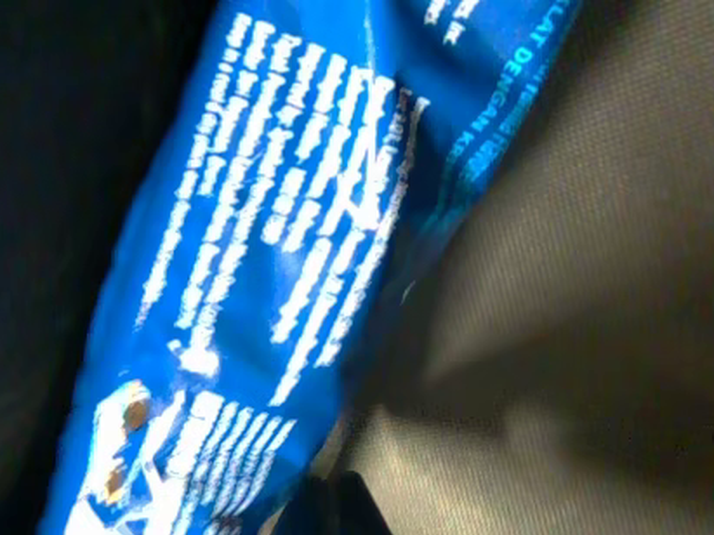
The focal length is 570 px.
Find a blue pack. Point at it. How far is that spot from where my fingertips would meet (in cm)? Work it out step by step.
Where the fingertips would meet: at (320, 516), depth ~ 9.5 cm
Blue pack: at (355, 105), depth ~ 6.8 cm
Forward = object depth - fingertip depth = 6.8 - 9.5 = -2.7 cm
Right of the fingertips ~ 0.4 cm
Down from the fingertips ~ -6.0 cm
Straight-line distance = sqrt(forward**2 + right**2 + down**2) = sqrt((-2.7)**2 + 0.4**2 + (-6.0)**2) = 6.6 cm
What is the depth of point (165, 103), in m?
0.080
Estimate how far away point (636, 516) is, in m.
0.097
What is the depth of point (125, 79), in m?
0.072
